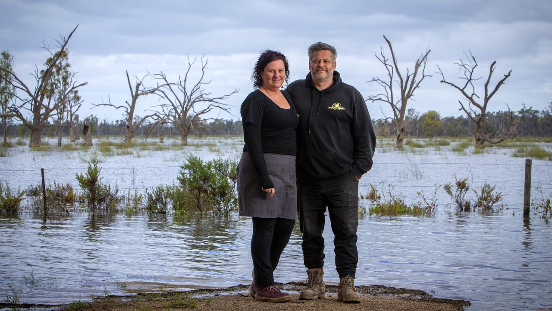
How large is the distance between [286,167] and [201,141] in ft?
160

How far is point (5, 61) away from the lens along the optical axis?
45719 mm

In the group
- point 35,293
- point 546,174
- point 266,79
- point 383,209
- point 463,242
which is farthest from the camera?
point 546,174

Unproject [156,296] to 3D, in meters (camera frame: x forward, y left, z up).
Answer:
(4.73, 1.01, -1.19)

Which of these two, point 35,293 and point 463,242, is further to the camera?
point 463,242

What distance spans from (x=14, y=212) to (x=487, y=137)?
30.4 meters

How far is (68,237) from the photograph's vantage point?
7.84 meters

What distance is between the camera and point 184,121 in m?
42.2

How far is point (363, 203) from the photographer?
12359 mm

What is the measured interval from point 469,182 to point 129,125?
28.3 meters

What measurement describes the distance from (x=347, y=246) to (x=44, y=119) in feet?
121

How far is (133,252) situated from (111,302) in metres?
2.41

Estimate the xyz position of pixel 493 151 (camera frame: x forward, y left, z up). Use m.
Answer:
(32.31, -12.56, 0.21)

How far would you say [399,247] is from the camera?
7.39 meters

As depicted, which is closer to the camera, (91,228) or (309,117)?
(309,117)

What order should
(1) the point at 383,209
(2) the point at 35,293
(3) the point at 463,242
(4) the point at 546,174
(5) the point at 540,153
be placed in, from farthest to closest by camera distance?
(5) the point at 540,153 → (4) the point at 546,174 → (1) the point at 383,209 → (3) the point at 463,242 → (2) the point at 35,293

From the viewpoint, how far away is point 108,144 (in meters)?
39.3

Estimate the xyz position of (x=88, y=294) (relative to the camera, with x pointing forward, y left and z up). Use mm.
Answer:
(4938, 1653, -1227)

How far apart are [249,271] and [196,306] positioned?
1852mm

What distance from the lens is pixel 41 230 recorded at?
8.38m

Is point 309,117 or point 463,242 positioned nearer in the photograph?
point 309,117

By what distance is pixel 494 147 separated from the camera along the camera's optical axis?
38125mm

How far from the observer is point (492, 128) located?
229ft
